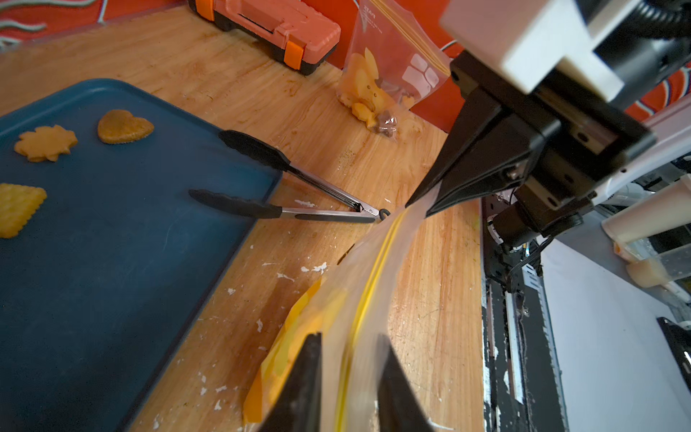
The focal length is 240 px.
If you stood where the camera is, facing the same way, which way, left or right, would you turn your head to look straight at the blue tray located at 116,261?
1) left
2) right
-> 1) left
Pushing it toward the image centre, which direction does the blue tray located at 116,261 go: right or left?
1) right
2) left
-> 1) right
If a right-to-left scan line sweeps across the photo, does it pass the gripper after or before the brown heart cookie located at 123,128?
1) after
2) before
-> 2) before
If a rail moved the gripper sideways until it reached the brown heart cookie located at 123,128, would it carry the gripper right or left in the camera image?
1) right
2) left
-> 2) left
